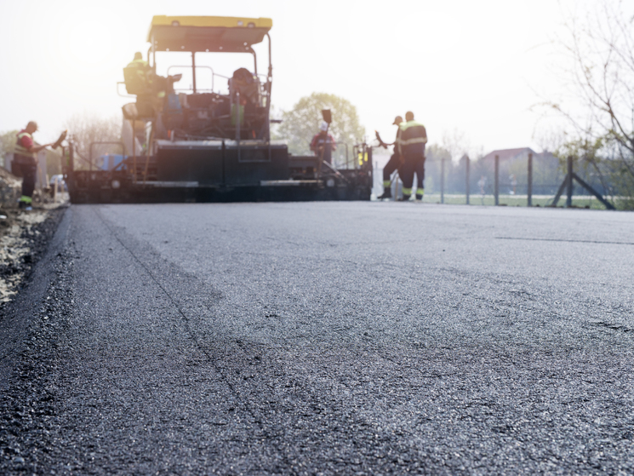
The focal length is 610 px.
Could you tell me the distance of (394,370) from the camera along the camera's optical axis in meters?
1.92

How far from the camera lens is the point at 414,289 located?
10.5ft

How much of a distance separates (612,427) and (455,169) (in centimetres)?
4929

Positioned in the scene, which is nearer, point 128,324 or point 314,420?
point 314,420

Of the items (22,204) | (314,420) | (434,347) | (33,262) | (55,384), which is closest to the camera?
(314,420)

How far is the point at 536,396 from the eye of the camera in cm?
168

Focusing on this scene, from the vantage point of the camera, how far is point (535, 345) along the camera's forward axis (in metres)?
2.18

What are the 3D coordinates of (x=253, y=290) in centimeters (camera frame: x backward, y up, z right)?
(-322, -28, -33)

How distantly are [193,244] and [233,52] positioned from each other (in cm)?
969

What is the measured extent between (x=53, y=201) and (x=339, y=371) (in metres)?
19.6

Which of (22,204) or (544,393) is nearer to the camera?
(544,393)

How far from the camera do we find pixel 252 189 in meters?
13.6

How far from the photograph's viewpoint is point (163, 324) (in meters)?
2.56

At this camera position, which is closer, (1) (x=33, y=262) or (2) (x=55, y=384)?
(2) (x=55, y=384)

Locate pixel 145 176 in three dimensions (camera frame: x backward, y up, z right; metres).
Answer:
(-12.86, 1.28, -3.58)

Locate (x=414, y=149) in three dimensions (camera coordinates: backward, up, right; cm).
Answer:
(-1426, 205, 227)

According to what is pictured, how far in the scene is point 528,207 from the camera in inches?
450

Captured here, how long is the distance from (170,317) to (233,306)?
0.32m

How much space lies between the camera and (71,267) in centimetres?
405

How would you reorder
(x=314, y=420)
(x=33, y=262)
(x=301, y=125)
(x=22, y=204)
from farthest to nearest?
(x=301, y=125) → (x=22, y=204) → (x=33, y=262) → (x=314, y=420)

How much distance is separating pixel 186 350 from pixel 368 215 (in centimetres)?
610

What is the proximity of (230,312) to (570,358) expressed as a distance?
1.41 m

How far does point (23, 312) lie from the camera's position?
3058 millimetres
